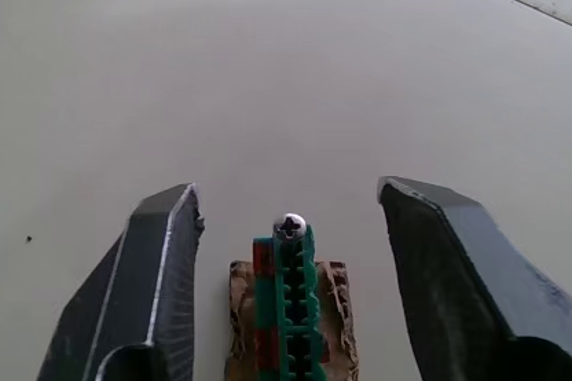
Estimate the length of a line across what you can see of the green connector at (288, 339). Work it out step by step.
True span ≈ 1.3 cm
Edge pixels: (256, 341), (322, 337)
Apparent span = √((322 - 256)² + (341 - 337)²) = 66 px
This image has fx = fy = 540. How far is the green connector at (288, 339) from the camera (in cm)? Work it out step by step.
Distance = focal length × true span / apparent span = 540 × 1.3 / 66 = 10.6 cm
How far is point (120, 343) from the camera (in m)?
0.06
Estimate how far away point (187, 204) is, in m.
0.10
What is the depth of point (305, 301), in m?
0.11
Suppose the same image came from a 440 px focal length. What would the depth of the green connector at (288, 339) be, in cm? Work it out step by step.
Distance = focal length × true span / apparent span = 440 × 1.3 / 66 = 8.7 cm
